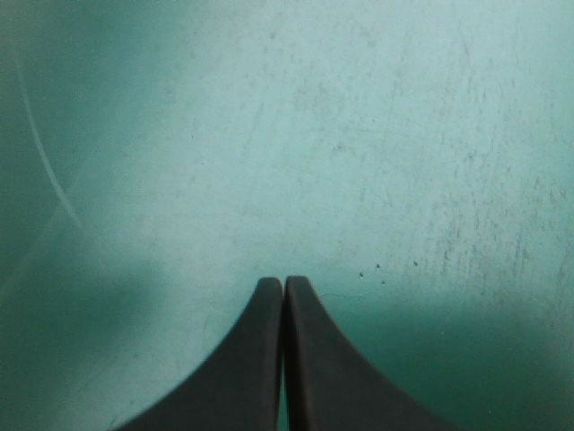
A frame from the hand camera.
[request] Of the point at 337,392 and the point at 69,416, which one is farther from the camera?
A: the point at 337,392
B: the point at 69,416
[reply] B: the point at 69,416
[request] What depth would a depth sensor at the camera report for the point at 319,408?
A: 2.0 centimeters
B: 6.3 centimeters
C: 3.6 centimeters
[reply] B: 6.3 centimeters
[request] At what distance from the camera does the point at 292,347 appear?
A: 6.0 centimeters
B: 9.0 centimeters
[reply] B: 9.0 centimeters
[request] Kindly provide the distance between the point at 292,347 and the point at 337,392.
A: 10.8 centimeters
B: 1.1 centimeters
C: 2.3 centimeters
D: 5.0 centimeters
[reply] C: 2.3 centimeters
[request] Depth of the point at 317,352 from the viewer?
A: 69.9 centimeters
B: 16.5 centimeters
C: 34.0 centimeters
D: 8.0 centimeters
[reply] D: 8.0 centimeters
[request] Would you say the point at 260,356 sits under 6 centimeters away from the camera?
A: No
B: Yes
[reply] A: No
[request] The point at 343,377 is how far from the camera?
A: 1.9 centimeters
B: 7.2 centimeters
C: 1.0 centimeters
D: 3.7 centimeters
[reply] B: 7.2 centimeters
